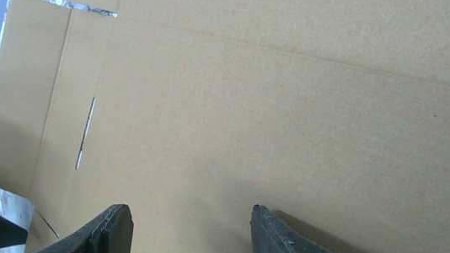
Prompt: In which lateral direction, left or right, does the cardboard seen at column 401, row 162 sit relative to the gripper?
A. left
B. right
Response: B

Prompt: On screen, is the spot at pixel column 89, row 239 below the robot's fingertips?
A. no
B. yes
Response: B

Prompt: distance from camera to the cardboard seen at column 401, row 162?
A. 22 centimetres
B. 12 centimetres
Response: B

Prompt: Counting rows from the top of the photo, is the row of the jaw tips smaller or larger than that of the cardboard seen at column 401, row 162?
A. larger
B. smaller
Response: A

